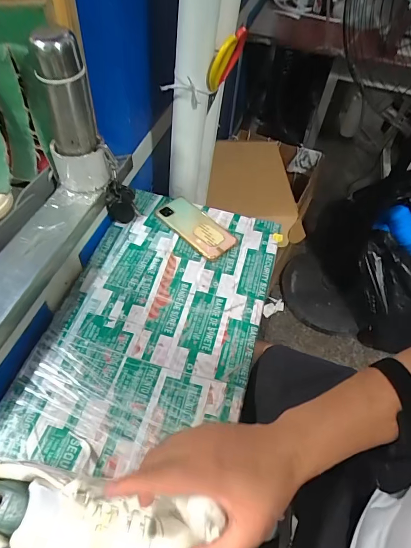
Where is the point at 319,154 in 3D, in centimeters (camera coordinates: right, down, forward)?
(41.4, -43.2, 133.3)

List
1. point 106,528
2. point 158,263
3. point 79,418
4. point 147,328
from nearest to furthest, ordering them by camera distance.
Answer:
1. point 106,528
2. point 79,418
3. point 147,328
4. point 158,263

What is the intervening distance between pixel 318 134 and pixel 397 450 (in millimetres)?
1900

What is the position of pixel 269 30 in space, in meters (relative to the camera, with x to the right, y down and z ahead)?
(0.249, -0.942, 1.424)

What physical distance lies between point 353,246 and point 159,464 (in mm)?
1296

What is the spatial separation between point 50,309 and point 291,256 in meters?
1.189

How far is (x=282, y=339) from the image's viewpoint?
1.398 meters

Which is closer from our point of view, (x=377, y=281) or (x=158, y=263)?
(x=158, y=263)

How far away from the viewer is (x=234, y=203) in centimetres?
142.6

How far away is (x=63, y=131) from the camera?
58.4cm

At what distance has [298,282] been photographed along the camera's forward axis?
1508 mm

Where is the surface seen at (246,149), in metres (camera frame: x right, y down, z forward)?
(0.137, -0.414, 1.227)

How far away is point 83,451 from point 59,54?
0.528 meters

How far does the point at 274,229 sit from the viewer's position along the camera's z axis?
735 mm

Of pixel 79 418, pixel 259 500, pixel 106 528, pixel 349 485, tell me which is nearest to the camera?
pixel 259 500

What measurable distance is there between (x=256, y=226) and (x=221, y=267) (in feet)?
0.413

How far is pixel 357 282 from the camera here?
128.8 centimetres

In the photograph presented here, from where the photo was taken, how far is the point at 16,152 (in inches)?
25.25

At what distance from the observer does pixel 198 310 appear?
610 millimetres

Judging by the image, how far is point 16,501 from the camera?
0.339m

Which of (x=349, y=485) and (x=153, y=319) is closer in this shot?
(x=349, y=485)

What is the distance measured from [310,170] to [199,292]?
0.984 metres

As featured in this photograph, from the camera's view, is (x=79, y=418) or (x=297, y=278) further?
(x=297, y=278)
